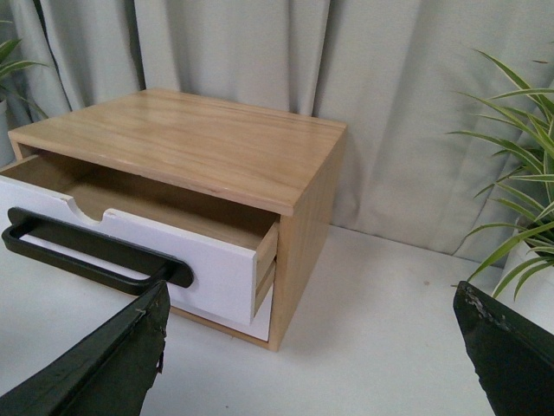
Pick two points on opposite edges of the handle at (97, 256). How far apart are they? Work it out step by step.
Real size ≈ 4.0 cm
Opposite edges: (90, 279), (104, 234)
Size in pixels = √((104 − 90)² + (279 − 234)²) = 47 px
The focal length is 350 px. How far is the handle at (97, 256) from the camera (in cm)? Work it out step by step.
Depth = focal length × real size / size in pixels = 350 × 4.0 / 47 = 29.8 cm
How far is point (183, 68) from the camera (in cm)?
57.7
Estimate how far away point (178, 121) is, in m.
0.463
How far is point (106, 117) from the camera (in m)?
0.454
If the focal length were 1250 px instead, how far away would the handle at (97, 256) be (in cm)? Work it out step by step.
Depth = focal length × real size / size in pixels = 1250 × 4.0 / 47 = 106.4 cm
